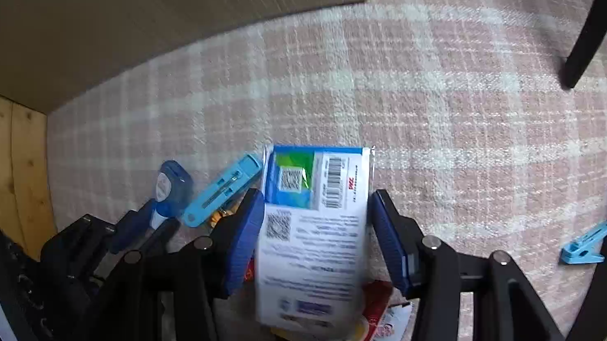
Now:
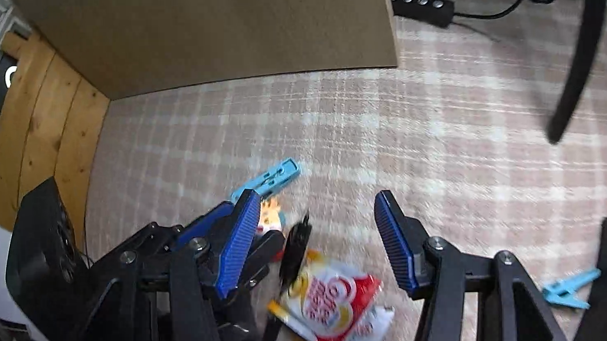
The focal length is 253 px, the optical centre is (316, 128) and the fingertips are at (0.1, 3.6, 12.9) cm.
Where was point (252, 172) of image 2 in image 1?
[201, 173]
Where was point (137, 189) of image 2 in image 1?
[92, 213]
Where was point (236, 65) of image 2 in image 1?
[156, 40]
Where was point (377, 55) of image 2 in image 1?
out of view
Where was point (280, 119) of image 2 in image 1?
[220, 97]
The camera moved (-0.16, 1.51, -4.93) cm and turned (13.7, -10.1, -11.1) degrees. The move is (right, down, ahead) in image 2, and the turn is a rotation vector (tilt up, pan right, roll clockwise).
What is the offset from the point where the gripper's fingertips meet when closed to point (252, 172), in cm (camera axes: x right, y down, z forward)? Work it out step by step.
Same point in image 1: (201, 173)
Lens distortion: small
With the camera's turn undone = (201, 173) rotated by (-13.7, 10.1, 11.1) degrees = (234, 214)
Disparity in y = 214 - 172 = 42 px
Pixels from centre = 214 - 128 = 86 px
Depth = (focal length * move down - pixels from centre * move ahead) / disparity = (253 * 1.51 - 86 * (-4.93)) / 42 = (382.03 - (-423.98)) / 42 = 806.01 / 42 = 19.2 cm
Right of the camera ~ -5.1 cm
Down from the camera ~ 3.5 cm
Offset = (right, down, depth) - fingertips = (-5.1, 3.5, 19.2) - (0.1, 3.6, 12.9) = (-5.2, -0.1, 6.3) cm
Between the fingers? no
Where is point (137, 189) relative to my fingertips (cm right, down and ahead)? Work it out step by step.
Same point in image 1: (92, 213)
Lens distortion: too large to triangulate
Depth ~ 25.1 cm
Right of the camera ~ -22.6 cm
Down from the camera ~ 7.7 cm
Offset = (right, down, depth) - fingertips = (-22.6, 7.7, 25.1) - (0.1, 3.6, 12.9) = (-22.7, 4.1, 12.2) cm
Between the fingers? no
